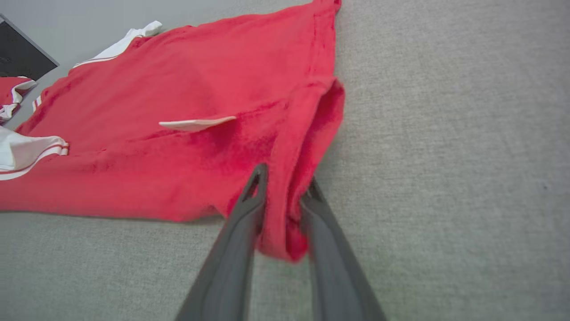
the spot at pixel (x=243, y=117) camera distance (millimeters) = 148
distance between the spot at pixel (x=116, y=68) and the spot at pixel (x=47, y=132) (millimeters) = 111
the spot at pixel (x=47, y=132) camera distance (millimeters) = 245
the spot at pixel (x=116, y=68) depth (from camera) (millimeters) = 270
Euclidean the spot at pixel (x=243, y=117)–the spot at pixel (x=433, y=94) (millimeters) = 122
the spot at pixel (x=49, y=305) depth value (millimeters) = 142
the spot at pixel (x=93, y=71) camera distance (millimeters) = 293
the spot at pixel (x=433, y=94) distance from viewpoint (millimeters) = 133
